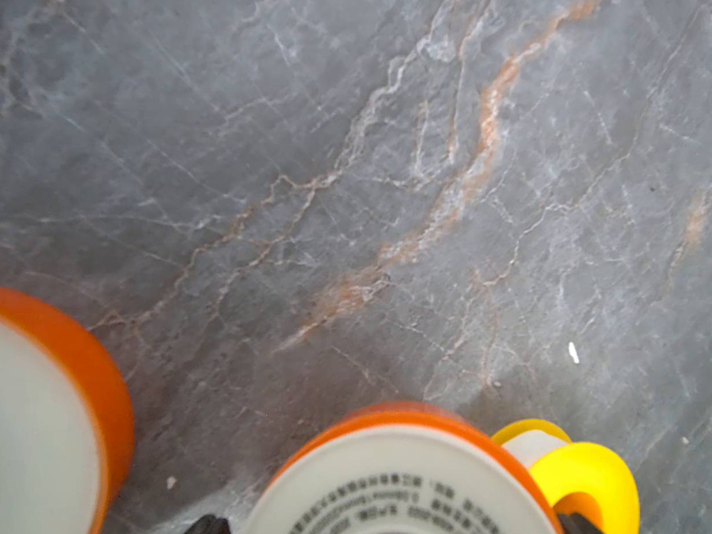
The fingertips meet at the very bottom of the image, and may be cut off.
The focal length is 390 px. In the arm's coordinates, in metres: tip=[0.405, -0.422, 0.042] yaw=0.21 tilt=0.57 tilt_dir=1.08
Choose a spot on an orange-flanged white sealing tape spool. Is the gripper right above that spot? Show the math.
Orange-flanged white sealing tape spool: pixel (402, 489)
Going straight down, the gripper lands at: (352, 475)
Error right in the image ≈ -0.006 m, after correcting for the viewing angle (in raw pixels, the point is right of the landing spot)
Error up in the image ≈ 0.020 m, after correcting for the viewing angle (in raw pixels, the point is below the landing spot)
Image right, in the arm's axes = (cos(yaw), sin(yaw)) = (cos(0.21), sin(0.21)) = (0.978, 0.208)
Image up, in the arm's axes = (-sin(yaw), cos(yaw)) = (-0.208, 0.978)
Move = error right × image right + error up × image up = -0.006 × (0.978, 0.208) + 0.020 × (-0.208, 0.978) = (-0.010, 0.018) m
Target = tip + move = (0.405, -0.422) + (-0.010, 0.018) = (0.395, -0.404) m
Length of the move = √((-0.010)² + 0.018²) = 0.021 m
Lined up (within 0.02 m)? 0.021 ≥ 0.02, so no
